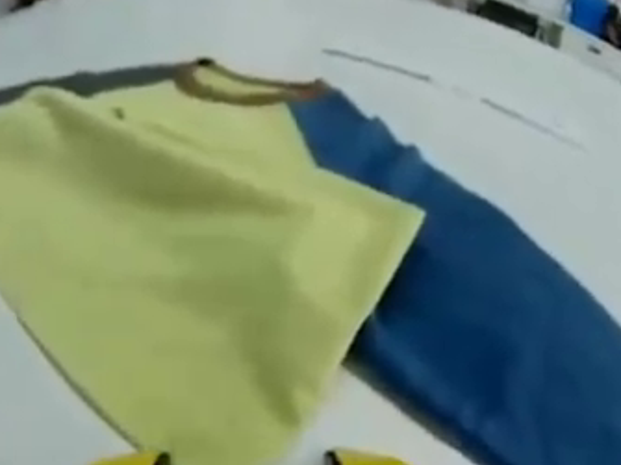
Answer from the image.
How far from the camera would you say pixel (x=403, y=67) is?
15.4 in.

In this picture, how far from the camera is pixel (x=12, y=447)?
3.8 in, roughly.

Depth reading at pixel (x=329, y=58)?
15.5 in from the camera.

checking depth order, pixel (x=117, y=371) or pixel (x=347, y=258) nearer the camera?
Pixel (x=117, y=371) is closest.

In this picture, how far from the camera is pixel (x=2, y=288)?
It's 5.9 in away.

